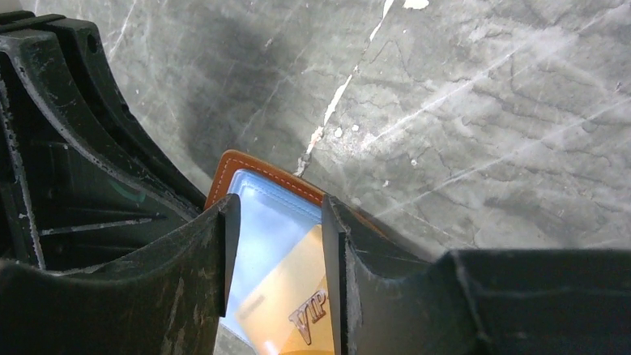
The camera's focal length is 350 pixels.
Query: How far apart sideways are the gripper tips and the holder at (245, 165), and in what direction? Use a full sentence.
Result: Centering the tool tip on the holder at (245, 165) calls for a sideways translation of 0.6 inches to the left.
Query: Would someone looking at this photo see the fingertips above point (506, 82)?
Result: No.
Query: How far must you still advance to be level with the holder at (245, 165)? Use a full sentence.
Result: The axial distance from the jaws to the holder at (245, 165) is 0.7 inches.
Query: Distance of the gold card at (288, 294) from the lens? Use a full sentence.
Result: Relative to the camera, the gold card at (288, 294) sits at a depth of 6.6 inches.
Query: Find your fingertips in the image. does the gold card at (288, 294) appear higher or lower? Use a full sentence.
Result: The gold card at (288, 294) is lower in the image.
